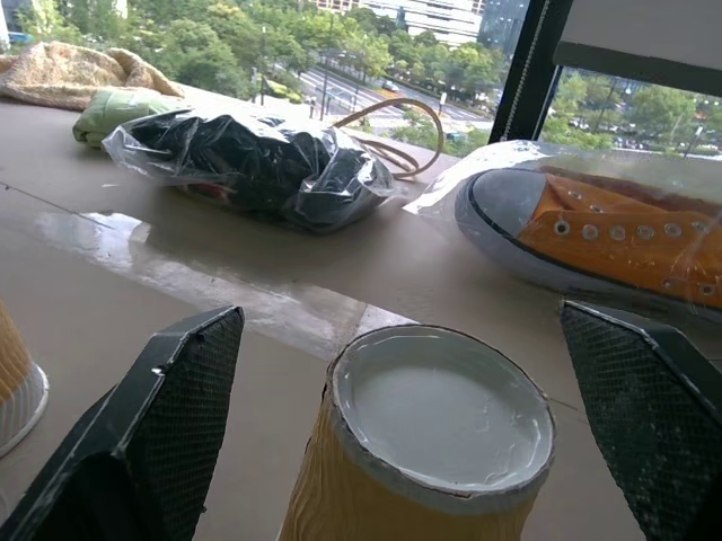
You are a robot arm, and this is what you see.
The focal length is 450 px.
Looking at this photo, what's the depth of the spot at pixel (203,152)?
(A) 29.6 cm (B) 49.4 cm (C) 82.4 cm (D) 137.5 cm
A
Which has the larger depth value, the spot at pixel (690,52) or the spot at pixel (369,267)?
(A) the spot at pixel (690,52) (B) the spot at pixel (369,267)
A
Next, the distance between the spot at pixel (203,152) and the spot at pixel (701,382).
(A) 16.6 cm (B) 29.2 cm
B
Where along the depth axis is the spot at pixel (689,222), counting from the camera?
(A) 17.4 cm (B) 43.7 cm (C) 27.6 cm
C
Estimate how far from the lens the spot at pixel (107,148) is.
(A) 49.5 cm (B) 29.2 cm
B
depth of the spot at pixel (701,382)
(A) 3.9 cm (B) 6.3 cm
B
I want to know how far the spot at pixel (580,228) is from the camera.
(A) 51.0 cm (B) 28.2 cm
B
